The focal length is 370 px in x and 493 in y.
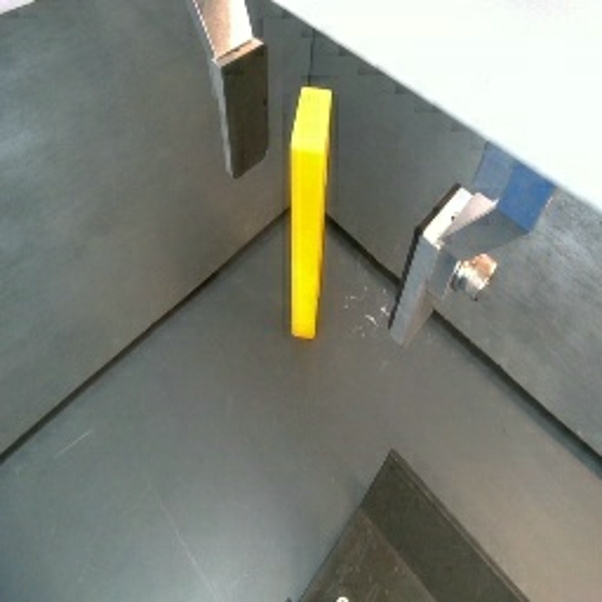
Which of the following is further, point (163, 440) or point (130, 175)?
point (130, 175)

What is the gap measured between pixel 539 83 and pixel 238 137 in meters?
0.083

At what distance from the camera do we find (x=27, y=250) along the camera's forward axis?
280 millimetres

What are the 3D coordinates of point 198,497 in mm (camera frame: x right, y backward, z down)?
(-70, -270, 107)

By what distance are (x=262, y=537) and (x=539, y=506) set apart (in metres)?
0.202

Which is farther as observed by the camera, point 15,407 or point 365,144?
point 365,144

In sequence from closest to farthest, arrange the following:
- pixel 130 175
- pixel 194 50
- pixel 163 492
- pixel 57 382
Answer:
pixel 163 492, pixel 57 382, pixel 130 175, pixel 194 50

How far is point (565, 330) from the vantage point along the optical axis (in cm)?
28.5

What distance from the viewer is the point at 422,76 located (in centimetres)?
7.5

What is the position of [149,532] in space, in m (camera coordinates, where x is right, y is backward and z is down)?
(-0.103, -0.259, 0.122)

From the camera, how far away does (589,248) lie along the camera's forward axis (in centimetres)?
28.0

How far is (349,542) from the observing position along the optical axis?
25.1cm

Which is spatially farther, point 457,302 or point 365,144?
point 365,144

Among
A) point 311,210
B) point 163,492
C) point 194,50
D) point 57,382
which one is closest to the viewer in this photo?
point 311,210

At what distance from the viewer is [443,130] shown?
0.335 metres

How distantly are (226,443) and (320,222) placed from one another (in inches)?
5.82

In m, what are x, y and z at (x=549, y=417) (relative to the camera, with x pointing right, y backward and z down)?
(0.208, -0.297, 0.070)

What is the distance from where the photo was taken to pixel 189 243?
0.345 meters

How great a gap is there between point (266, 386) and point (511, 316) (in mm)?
209

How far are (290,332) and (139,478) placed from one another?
0.151 m

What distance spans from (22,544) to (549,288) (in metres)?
0.418

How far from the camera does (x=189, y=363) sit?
322 mm

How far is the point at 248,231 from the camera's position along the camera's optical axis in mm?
377
